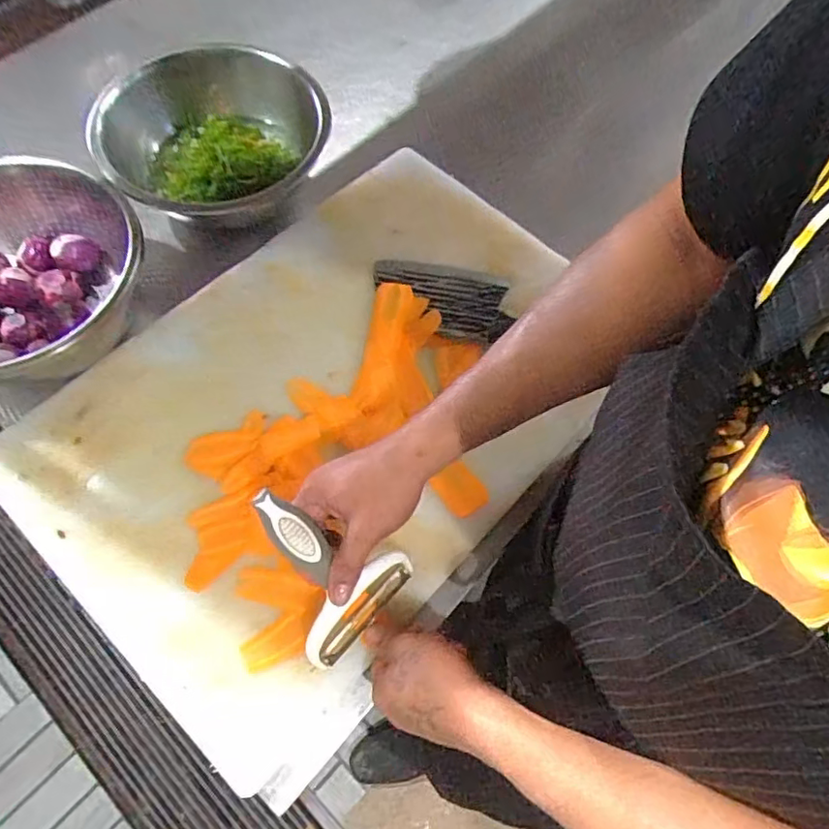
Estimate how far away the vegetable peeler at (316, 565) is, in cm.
45.3
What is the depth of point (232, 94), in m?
0.605
